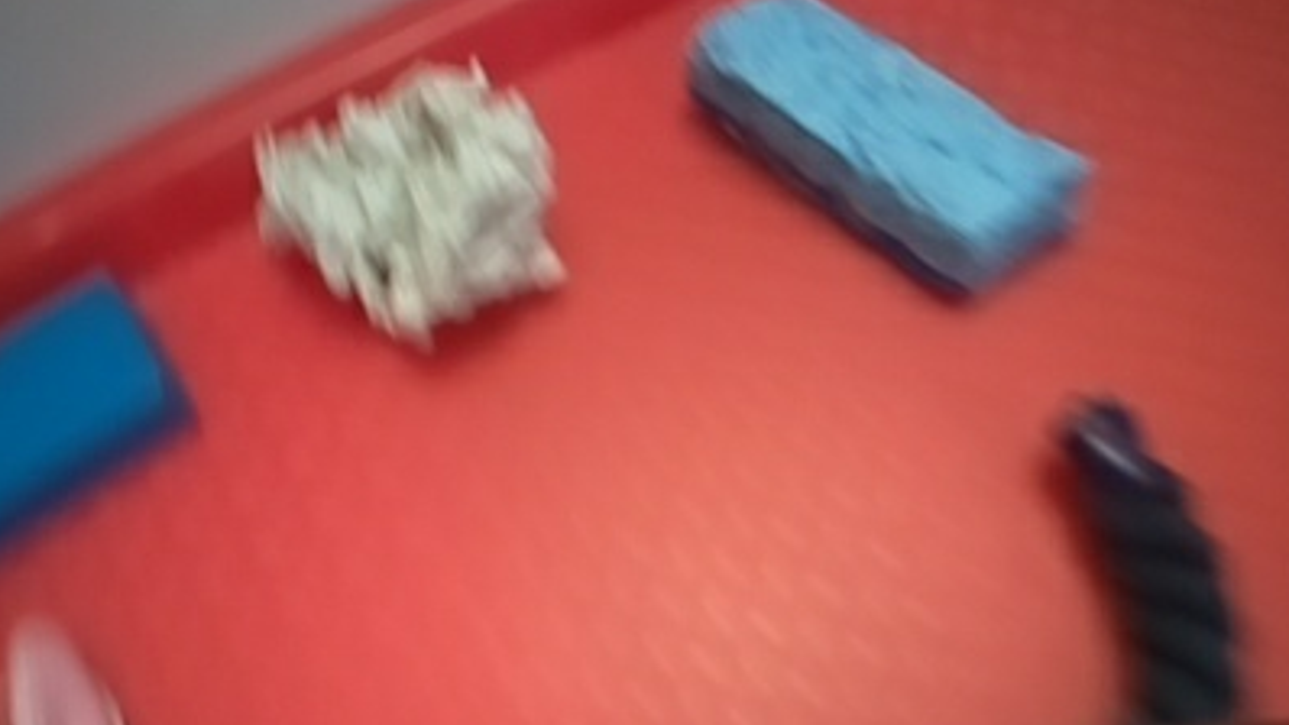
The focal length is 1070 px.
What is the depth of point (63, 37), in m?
0.175
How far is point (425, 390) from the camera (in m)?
0.190
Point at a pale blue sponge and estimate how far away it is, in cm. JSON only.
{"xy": [898, 147], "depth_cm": 17.9}
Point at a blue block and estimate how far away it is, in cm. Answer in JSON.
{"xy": [72, 390], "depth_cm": 18.3}
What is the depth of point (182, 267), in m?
0.200
